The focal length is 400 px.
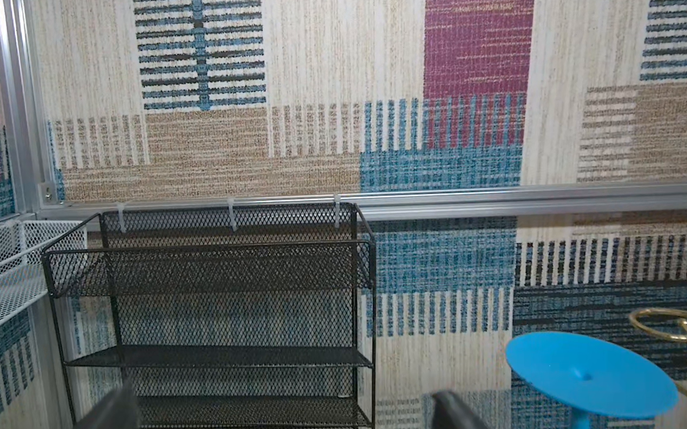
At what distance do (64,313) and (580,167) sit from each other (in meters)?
0.724

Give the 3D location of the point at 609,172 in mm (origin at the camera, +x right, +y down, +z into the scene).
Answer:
(350, -56, 589)

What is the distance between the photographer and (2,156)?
0.429m

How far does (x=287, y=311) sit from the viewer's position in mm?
557

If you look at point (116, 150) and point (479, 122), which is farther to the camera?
point (479, 122)

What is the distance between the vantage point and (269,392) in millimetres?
564

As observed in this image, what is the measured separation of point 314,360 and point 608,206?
0.400 m

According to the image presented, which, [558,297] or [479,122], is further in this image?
[558,297]

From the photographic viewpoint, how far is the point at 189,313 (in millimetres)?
538

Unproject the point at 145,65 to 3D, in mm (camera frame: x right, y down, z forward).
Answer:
(-252, -177, 462)

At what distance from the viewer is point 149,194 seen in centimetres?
49.9

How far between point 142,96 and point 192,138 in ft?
0.262

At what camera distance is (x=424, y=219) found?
56.5 cm

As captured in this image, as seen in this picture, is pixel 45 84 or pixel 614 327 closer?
pixel 45 84

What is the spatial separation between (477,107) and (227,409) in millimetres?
502

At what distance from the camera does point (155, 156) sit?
0.489m

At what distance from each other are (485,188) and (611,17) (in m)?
0.251

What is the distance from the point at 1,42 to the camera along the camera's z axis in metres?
0.408

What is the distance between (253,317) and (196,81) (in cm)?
30.9

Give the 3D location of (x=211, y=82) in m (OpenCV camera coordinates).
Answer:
(-0.169, -0.158, 0.478)

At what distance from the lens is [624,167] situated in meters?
0.590
